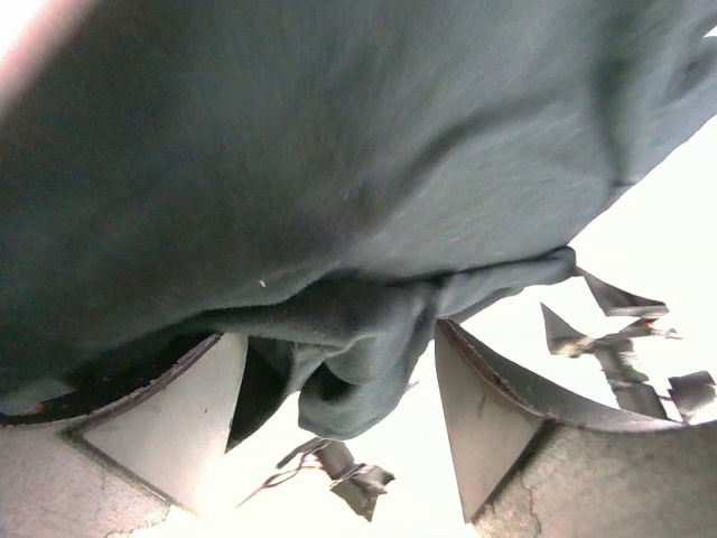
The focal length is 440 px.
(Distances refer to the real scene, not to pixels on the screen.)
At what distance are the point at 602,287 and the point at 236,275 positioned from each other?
578mm

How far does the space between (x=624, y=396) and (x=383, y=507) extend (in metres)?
0.42

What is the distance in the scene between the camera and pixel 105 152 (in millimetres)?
74

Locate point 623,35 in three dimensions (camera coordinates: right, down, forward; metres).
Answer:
(0.101, -0.090, 0.164)

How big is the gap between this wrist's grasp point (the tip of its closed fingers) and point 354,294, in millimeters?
38

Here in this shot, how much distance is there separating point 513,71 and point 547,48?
17mm

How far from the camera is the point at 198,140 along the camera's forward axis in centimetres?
8.4

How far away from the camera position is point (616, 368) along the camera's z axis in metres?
0.57

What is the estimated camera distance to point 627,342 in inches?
22.62

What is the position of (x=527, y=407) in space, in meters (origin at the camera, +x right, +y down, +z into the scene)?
(0.029, 0.023, 0.076)

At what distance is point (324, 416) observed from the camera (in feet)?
0.75

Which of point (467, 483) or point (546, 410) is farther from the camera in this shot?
point (467, 483)

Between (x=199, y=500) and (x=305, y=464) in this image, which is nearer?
(x=199, y=500)

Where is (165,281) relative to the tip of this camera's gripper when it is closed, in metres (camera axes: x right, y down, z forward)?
(-0.039, -0.015, -0.048)

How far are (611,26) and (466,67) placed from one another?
0.08m

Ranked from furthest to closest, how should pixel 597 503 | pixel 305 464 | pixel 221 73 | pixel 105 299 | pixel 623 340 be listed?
pixel 305 464 → pixel 623 340 → pixel 105 299 → pixel 221 73 → pixel 597 503

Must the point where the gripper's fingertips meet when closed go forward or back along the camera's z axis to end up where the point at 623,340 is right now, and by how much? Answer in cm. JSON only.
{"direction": "forward", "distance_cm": 42.6}

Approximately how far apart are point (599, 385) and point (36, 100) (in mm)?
674

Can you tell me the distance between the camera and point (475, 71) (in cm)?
12.7

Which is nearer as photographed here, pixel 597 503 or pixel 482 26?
pixel 597 503

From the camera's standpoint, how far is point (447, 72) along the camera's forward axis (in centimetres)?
12.0

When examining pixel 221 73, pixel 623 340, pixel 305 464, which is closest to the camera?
pixel 221 73

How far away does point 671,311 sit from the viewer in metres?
0.57

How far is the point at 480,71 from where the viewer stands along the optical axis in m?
0.13

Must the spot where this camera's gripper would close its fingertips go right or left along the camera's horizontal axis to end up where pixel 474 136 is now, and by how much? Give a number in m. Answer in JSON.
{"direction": "right", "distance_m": 0.048}

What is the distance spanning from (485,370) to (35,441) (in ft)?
0.26

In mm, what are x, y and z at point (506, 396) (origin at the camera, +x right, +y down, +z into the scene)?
(28, 23, 82)
